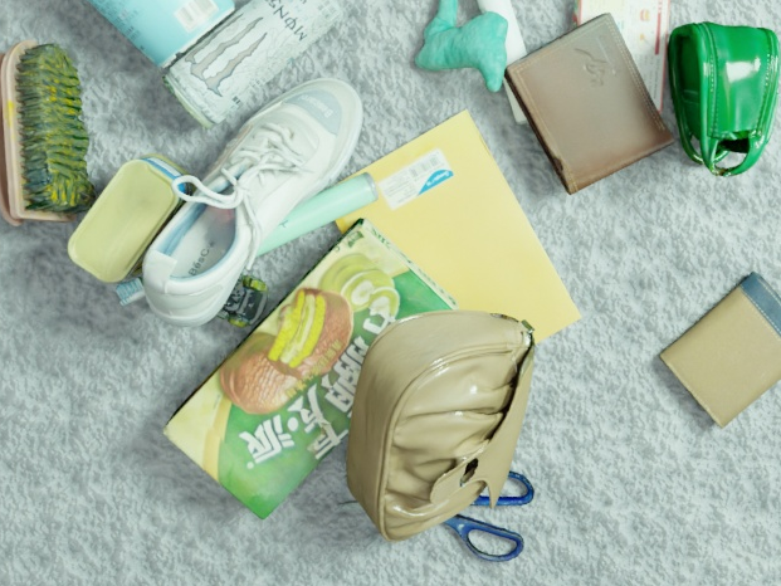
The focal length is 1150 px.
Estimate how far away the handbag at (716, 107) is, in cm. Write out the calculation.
Opposite edges: (723, 24), (723, 176)
Real span across the view ≈ 12.2 cm
Span in pixels = 176 - 24 = 152 px
Depth = focal length × real span / span in pixels = 1150 × 12.2 / 152 = 92.3 cm
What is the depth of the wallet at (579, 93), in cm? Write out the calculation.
Opposite edges: (554, 39), (620, 170)
Real span across the view ≈ 12.0 cm
Span in pixels = √((620 - 554)² + (170 - 39)²) = 147 px
Depth = focal length × real span / span in pixels = 1150 × 12.0 / 147 = 93.9 cm
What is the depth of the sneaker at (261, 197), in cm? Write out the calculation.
Opposite edges: (347, 82), (151, 310)
Real span across the view ≈ 23.1 cm
Span in pixels = √((347 - 151)² + (310 - 82)²) = 301 px
Depth = focal length × real span / span in pixels = 1150 × 23.1 / 301 = 88.3 cm
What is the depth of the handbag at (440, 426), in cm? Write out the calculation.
Opposite edges: (430, 311), (430, 528)
Real span across the view ≈ 17.1 cm
Span in pixels = 528 - 311 = 217 px
Depth = focal length × real span / span in pixels = 1150 × 17.1 / 217 = 90.6 cm
